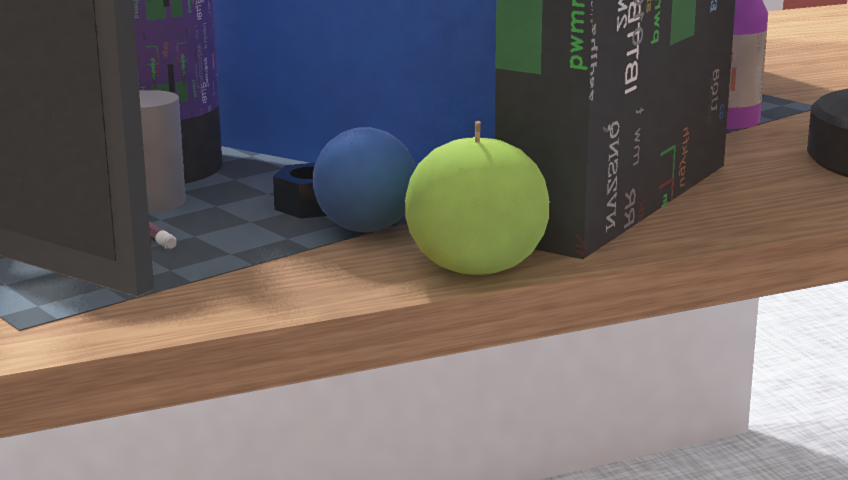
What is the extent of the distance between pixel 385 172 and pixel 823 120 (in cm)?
29.8

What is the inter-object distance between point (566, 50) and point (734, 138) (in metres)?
0.284

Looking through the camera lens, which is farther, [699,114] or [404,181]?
[699,114]

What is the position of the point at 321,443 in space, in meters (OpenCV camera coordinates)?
(-0.119, 0.235, 1.631)

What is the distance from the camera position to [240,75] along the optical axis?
2.964 ft

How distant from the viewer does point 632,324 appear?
1.757 meters

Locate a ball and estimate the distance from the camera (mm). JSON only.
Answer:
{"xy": [363, 179], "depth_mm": 736}

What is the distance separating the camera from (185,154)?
0.848 meters

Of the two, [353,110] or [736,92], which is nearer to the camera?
[353,110]

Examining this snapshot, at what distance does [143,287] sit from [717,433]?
1.490 meters

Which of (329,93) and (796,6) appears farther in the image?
(796,6)

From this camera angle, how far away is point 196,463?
1.574m

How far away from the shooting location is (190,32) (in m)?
0.829

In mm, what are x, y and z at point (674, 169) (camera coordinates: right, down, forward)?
(144, -41, 811)

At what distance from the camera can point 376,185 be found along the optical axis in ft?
2.417

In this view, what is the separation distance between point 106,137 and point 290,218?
0.326 metres

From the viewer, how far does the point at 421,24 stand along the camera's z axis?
818mm

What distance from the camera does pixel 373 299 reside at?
68.1 cm
